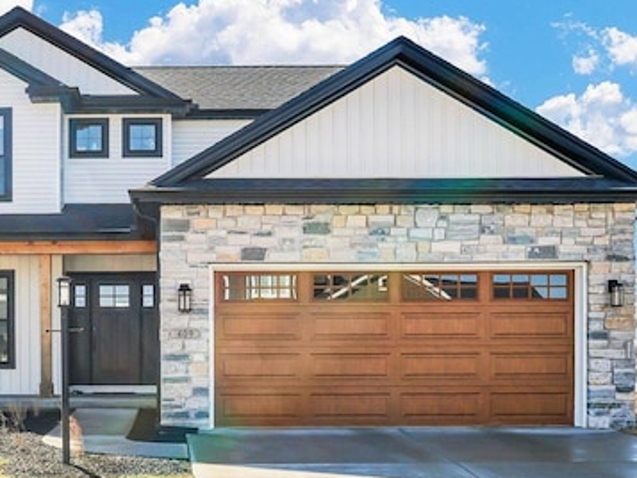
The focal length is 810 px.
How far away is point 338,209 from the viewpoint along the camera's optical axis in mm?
11431

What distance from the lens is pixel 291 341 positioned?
447 inches

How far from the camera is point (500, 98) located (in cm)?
1196

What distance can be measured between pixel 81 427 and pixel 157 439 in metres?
1.66

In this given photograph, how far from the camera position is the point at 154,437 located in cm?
1042

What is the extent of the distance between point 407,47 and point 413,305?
3.69 m

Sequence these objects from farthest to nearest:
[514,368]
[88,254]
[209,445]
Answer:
1. [88,254]
2. [514,368]
3. [209,445]

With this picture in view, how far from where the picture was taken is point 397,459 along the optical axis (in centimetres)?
921

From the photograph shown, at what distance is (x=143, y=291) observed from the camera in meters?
14.6

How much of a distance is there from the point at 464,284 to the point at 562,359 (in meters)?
1.78

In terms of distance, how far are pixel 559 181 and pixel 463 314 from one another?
236 cm

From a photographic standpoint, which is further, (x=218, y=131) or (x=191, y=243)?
(x=218, y=131)

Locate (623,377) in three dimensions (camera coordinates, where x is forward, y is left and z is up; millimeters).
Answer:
(11857, -4300, -1967)

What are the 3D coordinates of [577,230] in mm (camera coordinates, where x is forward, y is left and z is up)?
(11856, -3637, 105)

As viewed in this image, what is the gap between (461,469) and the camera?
28.5ft

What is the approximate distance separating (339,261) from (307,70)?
8211 mm

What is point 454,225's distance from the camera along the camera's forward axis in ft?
38.2

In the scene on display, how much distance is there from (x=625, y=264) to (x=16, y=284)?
9.99m

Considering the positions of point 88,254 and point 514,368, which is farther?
point 88,254

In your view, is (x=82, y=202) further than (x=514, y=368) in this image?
Yes

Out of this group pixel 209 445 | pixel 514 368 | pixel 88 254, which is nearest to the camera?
pixel 209 445

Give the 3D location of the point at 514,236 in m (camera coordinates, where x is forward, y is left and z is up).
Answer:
(11.73, -2.75, 0.03)

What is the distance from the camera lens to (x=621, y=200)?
11897 millimetres
